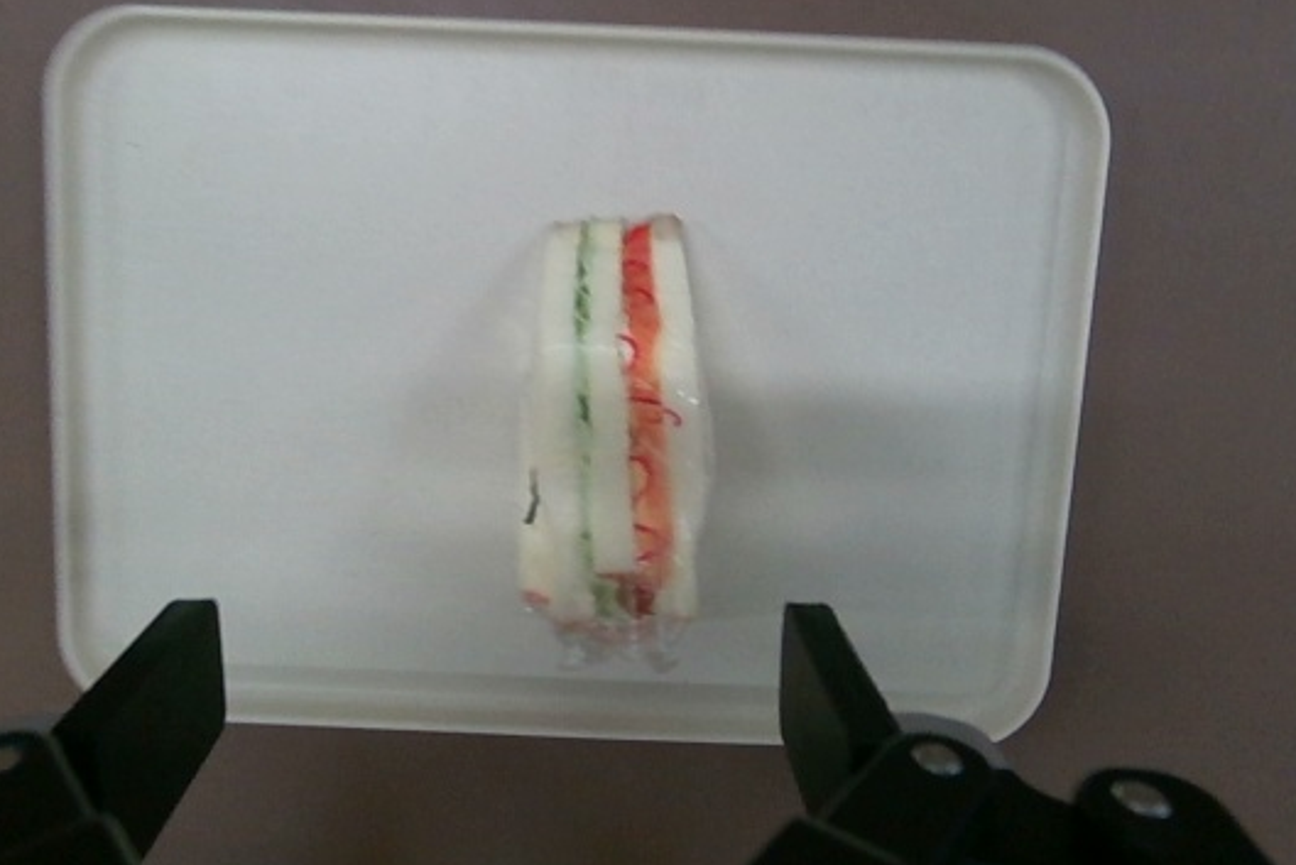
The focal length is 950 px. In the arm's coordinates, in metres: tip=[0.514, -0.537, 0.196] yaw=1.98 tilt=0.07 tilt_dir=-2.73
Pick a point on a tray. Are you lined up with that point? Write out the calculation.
Tray: pixel (282, 327)
Going straight down, the gripper lands at: (538, 440)
Gap right in the picture ≈ -0.097 m
Gap up in the picture ≈ 0.029 m
Picture right, in the arm's axes = (cos(yaw), sin(yaw)) = (cos(1.98), sin(1.98)) = (-0.398, 0.917)
Picture up, in the arm's axes = (-sin(yaw), cos(yaw)) = (-0.917, -0.398)
Move = gap right × picture right + gap up × picture up = -0.097 × (-0.398, 0.917) + 0.029 × (-0.917, -0.398) = (0.012, -0.100) m
New position = tip + move = (0.514, -0.537) + (0.012, -0.100) = (0.526, -0.637) m
Distance to move = √(0.012² + (-0.100)²) = 0.101 m
Lined up (within 0.02 m)? 0.101 ≥ 0.02, so no
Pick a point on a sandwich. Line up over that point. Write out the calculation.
Sandwich: pixel (621, 432)
Going straight down, the gripper lands at: (538, 440)
Gap right in the picture ≈ 0.026 m
Gap up in the picture ≈ 0.004 m
Picture right, in the arm's axes = (cos(yaw), sin(yaw)) = (cos(1.98), sin(1.98)) = (-0.398, 0.917)
Picture up, in the arm's axes = (-sin(yaw), cos(yaw)) = (-0.917, -0.398)
Move = gap right × picture right + gap up × picture up = 0.026 × (-0.398, 0.917) + 0.004 × (-0.917, -0.398) = (-0.014, 0.022) m
New position = tip + move = (0.514, -0.537) + (-0.014, 0.022) = (0.500, -0.515) m
Distance to move = √((-0.014)² + 0.022²) = 0.026 m
Lined up before the move (within 0.02 m)? 0.026 ≥ 0.02, so no
